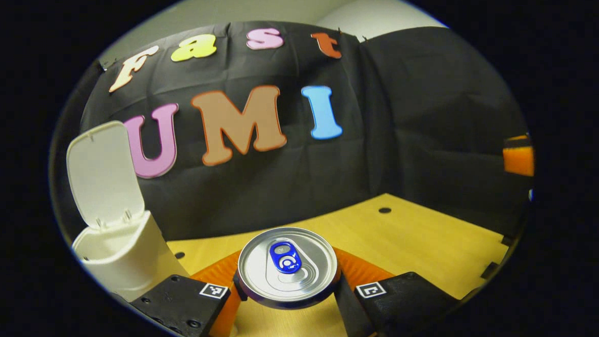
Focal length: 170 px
(1) Which object lies further away from the lens, the point at (375, 243) or the pop can seen at (288, 266)? Tell me briefly.
Solution: Farther: the point at (375, 243)
(2) Does the point at (177, 208) appear deeper in the image than the point at (196, 257)?
Solution: Yes.
(3) What's the range from the camera to the point at (349, 262)? No need to be exact. Tell me briefly.
Solution: About 4 in from the camera.
(4) Do you think the point at (358, 253) or the point at (353, 213) is closer to the camera? Tell me briefly.
Solution: The point at (358, 253) is the nearer one.
